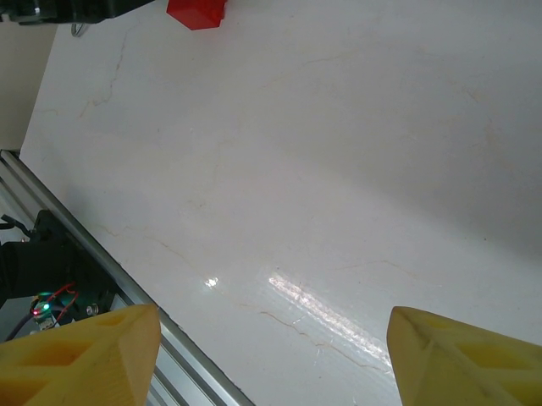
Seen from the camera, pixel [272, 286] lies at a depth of 24.8 centimetres.
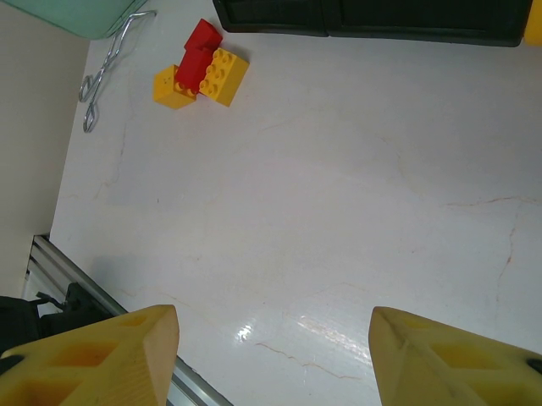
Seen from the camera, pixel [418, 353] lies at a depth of 6.6 centimetres.
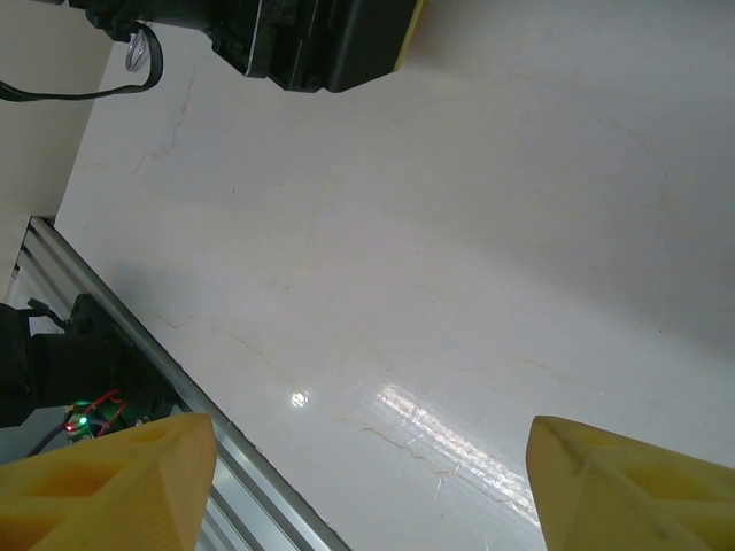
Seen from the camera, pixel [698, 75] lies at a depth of 18.6 centimetres.
